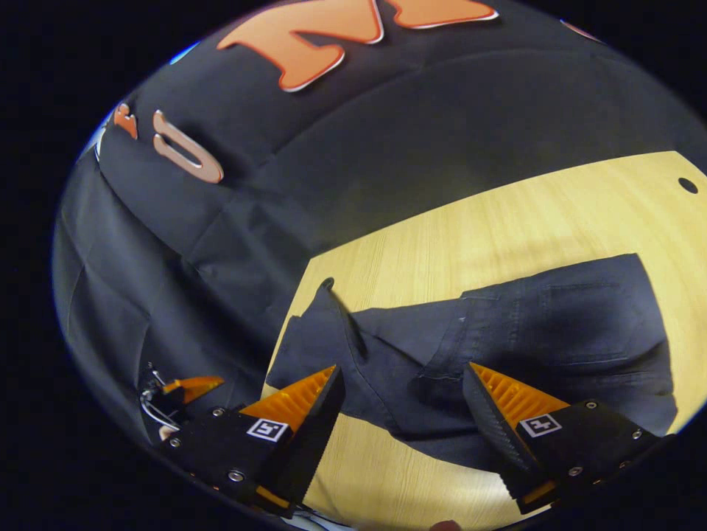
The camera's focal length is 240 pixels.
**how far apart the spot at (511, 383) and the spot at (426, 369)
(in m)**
The spot at (511, 383) and the spot at (426, 369) sit about 0.146 meters from each other.

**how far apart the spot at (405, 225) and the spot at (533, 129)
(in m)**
The spot at (405, 225) and the spot at (533, 129) sit about 0.357 meters from each other.

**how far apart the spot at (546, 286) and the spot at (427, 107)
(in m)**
The spot at (546, 286) and the spot at (427, 107) sit about 0.315 meters from each other.

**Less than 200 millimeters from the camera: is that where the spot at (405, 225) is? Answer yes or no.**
No.

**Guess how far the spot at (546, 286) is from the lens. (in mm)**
The distance between the lens and the spot at (546, 286) is 193 millimeters.

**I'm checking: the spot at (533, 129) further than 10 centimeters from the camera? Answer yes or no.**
Yes.

